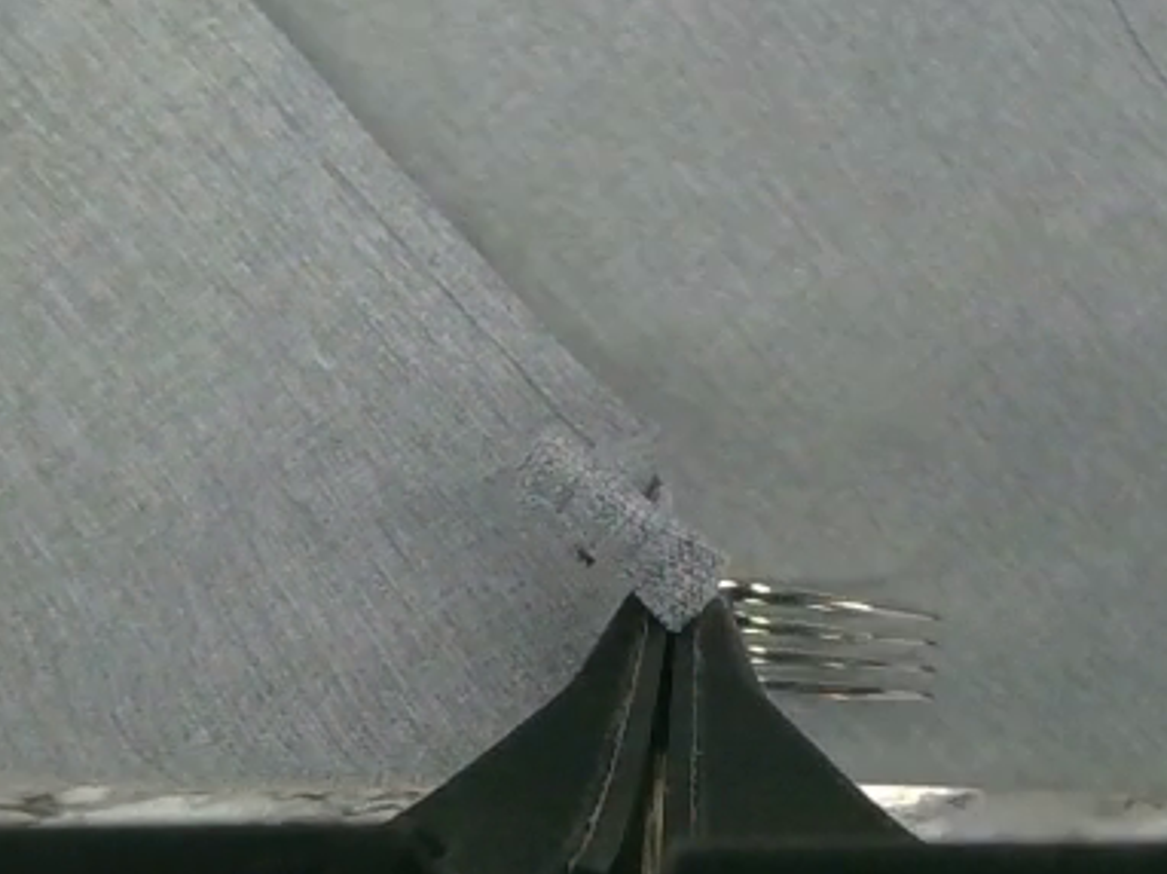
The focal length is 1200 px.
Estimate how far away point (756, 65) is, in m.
0.278
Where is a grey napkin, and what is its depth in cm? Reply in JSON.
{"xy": [826, 132], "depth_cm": 28.2}
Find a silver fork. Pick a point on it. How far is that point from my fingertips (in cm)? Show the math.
Where the fingertips would meet: at (678, 627), depth ≈ 14.9 cm
Silver fork: at (820, 646), depth ≈ 28.3 cm
Ahead = object depth - fingertip depth = 28.3 - 14.9 = 13.4 cm
Right of the fingertips ≈ 2.8 cm
Down from the fingertips ≈ 2.1 cm
Distance = √(ahead² + right² + down²) = √(13.4² + 2.8² + 2.1²) = 13.8 cm
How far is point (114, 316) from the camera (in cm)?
24.6
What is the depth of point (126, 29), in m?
0.246
